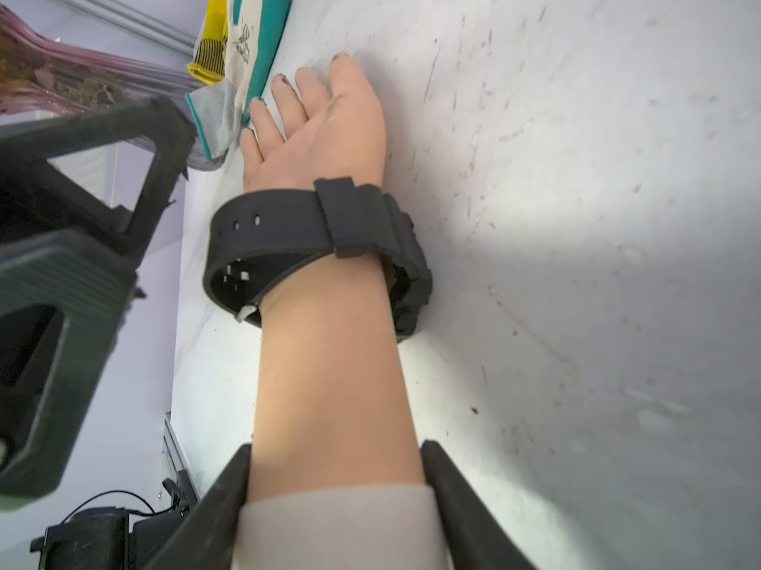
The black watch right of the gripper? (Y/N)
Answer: N
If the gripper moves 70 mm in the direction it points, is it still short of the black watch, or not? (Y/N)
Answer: N
